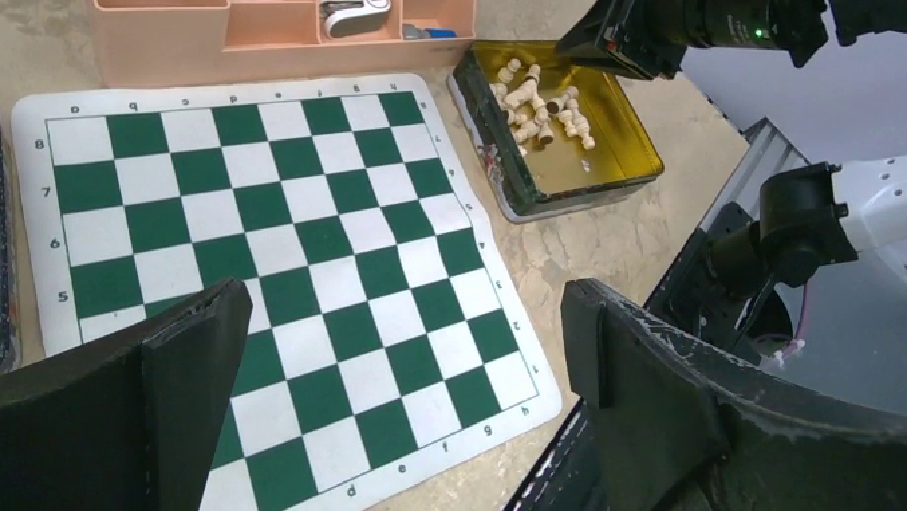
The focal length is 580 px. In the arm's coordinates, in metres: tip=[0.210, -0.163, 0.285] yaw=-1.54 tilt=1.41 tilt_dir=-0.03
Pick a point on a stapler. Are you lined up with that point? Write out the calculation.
Stapler: at (353, 7)
Going straight down, the gripper lands at: (264, 451)
Offset right in the picture ≈ 0.010 m
Offset up in the picture ≈ 0.353 m
Picture right, in the arm's axes = (cos(yaw), sin(yaw)) = (cos(-1.54), sin(-1.54)) = (0.031, -1.000)
Picture up, in the arm's axes = (-sin(yaw), cos(yaw)) = (1.000, 0.031)
Move = offset right * picture right + offset up * picture up = 0.010 * (0.031, -1.000) + 0.353 * (1.000, 0.031) = (0.353, 0.001) m
Target = tip + move = (0.210, -0.163) + (0.353, 0.001) = (0.563, -0.162) m
Length of the move = sqrt(0.353^2 + 0.001^2) = 0.353 m
Lined up (within 0.02 m)? 0.353 >= 0.02, so no
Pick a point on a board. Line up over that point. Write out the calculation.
Board: at (286, 185)
Going straight down, the gripper lands at: (264, 451)
Offset right in the picture ≈ -0.016 m (measured in the arm's xy plane; from this camera angle, the point appears right of the landing spot)
Offset up in the picture ≈ 0.191 m
Picture right, in the arm's axes = (cos(yaw), sin(yaw)) = (cos(-1.54), sin(-1.54)) = (0.031, -1.000)
Picture up, in the arm's axes = (-sin(yaw), cos(yaw)) = (1.000, 0.031)
Move = offset right * picture right + offset up * picture up = -0.016 * (0.031, -1.000) + 0.191 * (1.000, 0.031) = (0.191, 0.022) m
Target = tip + move = (0.210, -0.163) + (0.191, 0.022) = (0.401, -0.141) m
Length of the move = sqrt(0.191^2 + 0.022^2) = 0.192 m
Lined up to begin with (within 0.02 m)? 0.192 >= 0.02, so no
